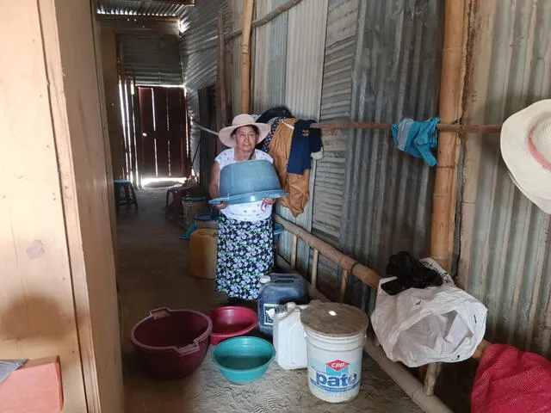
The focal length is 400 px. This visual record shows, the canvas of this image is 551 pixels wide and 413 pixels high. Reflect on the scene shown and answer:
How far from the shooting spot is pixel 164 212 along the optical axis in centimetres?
826

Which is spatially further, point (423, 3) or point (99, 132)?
point (423, 3)

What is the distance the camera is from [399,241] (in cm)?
254

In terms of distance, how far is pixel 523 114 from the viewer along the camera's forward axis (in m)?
1.49

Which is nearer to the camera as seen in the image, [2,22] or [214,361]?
[2,22]

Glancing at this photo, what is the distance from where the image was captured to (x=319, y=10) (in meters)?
3.43

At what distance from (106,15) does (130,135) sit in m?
3.18

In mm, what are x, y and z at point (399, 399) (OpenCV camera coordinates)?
(759, 1179, 2434)

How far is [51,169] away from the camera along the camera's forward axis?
0.86 metres

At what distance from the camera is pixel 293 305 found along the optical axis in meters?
2.70

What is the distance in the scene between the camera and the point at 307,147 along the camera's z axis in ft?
11.3

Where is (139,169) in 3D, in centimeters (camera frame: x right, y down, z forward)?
(-402, -111, 1182)

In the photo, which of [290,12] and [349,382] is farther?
[290,12]

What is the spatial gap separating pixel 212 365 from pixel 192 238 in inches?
74.3

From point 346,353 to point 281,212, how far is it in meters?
2.44

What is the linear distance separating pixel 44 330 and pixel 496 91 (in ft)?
6.30

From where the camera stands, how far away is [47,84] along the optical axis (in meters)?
0.83

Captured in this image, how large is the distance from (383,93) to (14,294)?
2328mm

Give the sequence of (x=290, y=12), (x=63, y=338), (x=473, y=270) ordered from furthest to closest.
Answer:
(x=290, y=12) > (x=473, y=270) > (x=63, y=338)

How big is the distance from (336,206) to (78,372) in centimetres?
258

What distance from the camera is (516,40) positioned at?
5.58ft

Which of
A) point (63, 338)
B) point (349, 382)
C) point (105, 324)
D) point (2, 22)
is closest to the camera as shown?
point (2, 22)

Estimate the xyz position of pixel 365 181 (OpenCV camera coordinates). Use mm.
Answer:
(646, -182, 2863)
